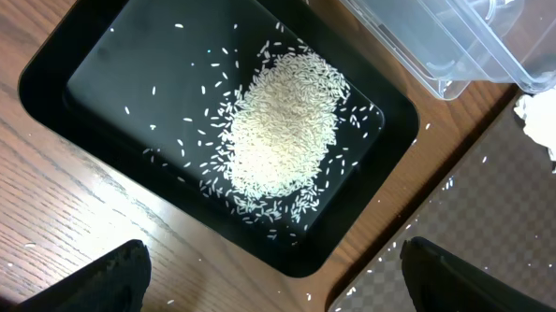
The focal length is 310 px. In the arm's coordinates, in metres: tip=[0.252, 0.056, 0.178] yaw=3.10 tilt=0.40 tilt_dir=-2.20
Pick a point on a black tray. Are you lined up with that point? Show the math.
Black tray: pixel (116, 51)
Where the gripper would land: (225, 159)
Gap right in the picture ≈ -0.088 m
Gap up in the picture ≈ 0.091 m
Picture right, in the arm's axes = (cos(yaw), sin(yaw)) = (cos(3.10), sin(3.10)) = (-0.999, 0.042)
Picture up, in the arm's axes = (-sin(yaw), cos(yaw)) = (-0.042, -0.999)
Move = gap right × picture right + gap up × picture up = -0.088 × (-0.999, 0.042) + 0.091 × (-0.042, -0.999) = (0.084, -0.095) m
Goal = tip + move = (0.252, 0.056) + (0.084, -0.095) = (0.336, -0.039) m
Distance to move = √(0.084² + (-0.095)²) = 0.127 m
Lined up (within 0.02 m)? 0.127 ≥ 0.02, so no
